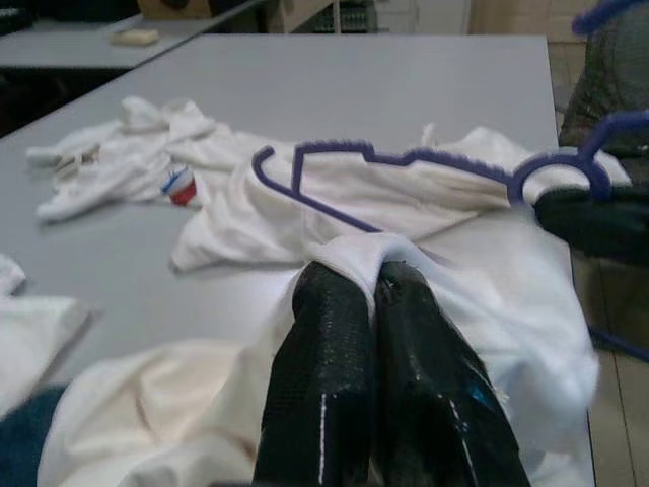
3D dist pixel [89, 338] to pixel [27, 167]:
0.347 m
further back: pixel [61, 435] or pixel [27, 167]:
Pixel [27, 167]
pixel [311, 273] to pixel [144, 140] dist:
0.505 m
pixel [89, 338] distance from viewpoint:
0.307 m
Euclidean distance pixel [61, 435] to pixel [191, 58]:
0.808 m
pixel [311, 273] depth value:
0.081 m
estimated depth of pixel [144, 140]:
0.511 m
pixel [237, 136] distance from lens:
0.523 m
